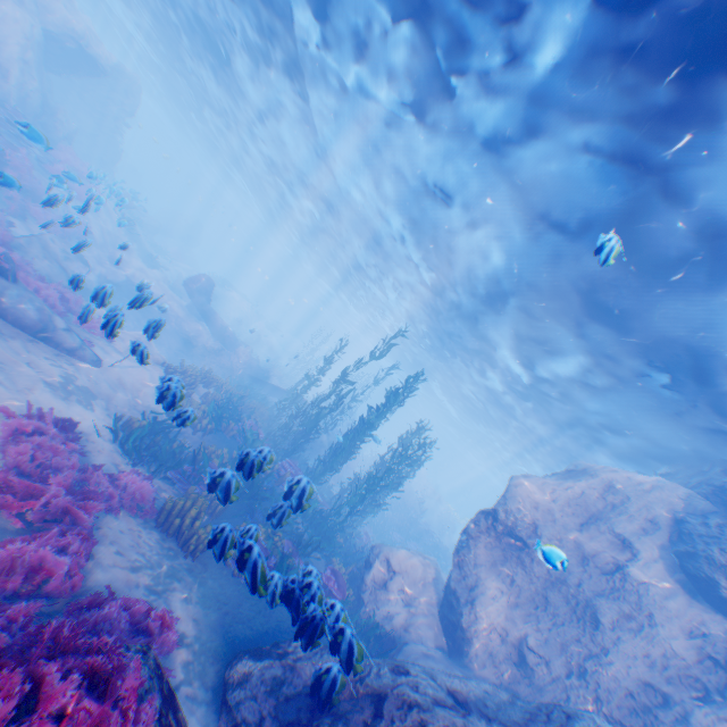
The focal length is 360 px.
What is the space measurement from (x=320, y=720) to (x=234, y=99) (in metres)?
30.3

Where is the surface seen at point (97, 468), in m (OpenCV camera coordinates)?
(-5.64, 2.22, 7.69)

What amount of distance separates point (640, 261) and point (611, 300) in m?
1.91

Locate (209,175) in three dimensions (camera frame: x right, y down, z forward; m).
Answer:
(-26.81, -32.74, 63.31)

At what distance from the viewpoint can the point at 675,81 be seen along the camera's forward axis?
606 cm

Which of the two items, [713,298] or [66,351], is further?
[66,351]

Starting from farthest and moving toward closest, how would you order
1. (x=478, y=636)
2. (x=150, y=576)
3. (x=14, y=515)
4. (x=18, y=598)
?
1. (x=478, y=636)
2. (x=150, y=576)
3. (x=14, y=515)
4. (x=18, y=598)

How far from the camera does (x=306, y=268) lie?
55.1 m

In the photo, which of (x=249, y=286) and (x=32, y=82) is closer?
(x=32, y=82)

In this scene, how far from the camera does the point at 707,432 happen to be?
1183 centimetres

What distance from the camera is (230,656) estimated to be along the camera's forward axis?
5922mm

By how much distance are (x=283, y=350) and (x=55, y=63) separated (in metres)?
40.4

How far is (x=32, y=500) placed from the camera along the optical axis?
5.52 metres

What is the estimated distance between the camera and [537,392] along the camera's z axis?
66.8 feet

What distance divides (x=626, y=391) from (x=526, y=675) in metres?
10.0

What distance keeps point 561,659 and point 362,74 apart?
17.8 meters

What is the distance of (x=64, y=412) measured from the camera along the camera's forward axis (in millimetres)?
8664

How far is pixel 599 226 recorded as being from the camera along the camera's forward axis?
9289 mm

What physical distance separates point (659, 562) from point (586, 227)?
928 centimetres

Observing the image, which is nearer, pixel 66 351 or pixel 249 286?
pixel 66 351

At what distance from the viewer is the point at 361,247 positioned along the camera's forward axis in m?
25.9

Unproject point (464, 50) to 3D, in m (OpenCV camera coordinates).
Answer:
(2.39, -7.43, 8.62)

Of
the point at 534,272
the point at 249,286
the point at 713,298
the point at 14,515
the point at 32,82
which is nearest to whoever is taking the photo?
the point at 14,515
